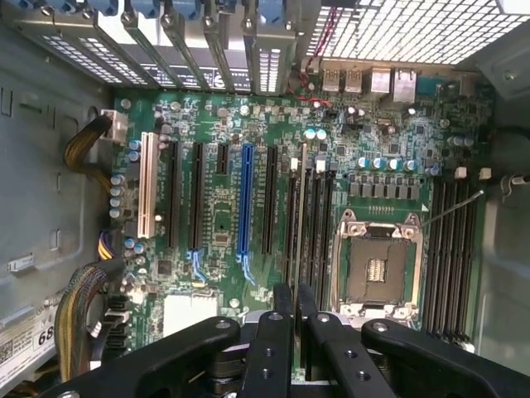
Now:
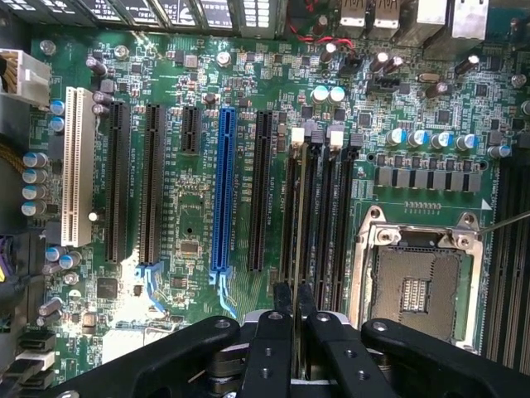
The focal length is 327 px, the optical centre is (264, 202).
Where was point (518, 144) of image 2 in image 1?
[445, 166]
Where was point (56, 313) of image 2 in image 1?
[130, 285]
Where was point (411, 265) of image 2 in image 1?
[374, 249]
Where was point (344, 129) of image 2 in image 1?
[327, 157]
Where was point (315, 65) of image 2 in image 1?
[307, 114]
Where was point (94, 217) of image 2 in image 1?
[159, 218]
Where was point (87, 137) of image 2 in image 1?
[154, 164]
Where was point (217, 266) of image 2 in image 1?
[241, 251]
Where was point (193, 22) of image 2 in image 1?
[223, 85]
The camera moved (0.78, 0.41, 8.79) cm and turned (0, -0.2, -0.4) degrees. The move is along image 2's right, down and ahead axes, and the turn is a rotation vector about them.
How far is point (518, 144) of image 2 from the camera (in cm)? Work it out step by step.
Same point in image 1: (445, 166)
Lens distortion: small
Without the rotation = (445, 166) rotated by (0, 0.2, 0.4) degrees = (447, 167)
Parallax in x = 447 − 518 = -71 px
Pixels from centre = 447 − 264 = 183 px
Depth = (focal length × move right − pixels from centre × move ahead) / parallax = (327 × 0.78 − 183 × 8.79) / (-71) = (255.06 − 1608.57) / (-71) = -1353.51 / (-71) = 19.1 cm
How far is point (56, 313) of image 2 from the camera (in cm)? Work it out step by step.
Same point in image 1: (130, 285)
Lens distortion: small
Without the rotation = (130, 285) rotated by (0, 0.2, 0.4) degrees = (131, 284)
Parallax in x = 131 − 56 = 75 px
Pixels from centre = 131 − 264 = -133 px
Depth = (focal length × move right − pixels from centre × move ahead) / parallax = (327 × 0.78 − (-133) × 8.79) / 75 = (255.06 − (-1169.07)) / 75 = 1424.13 / 75 = 19.0 cm
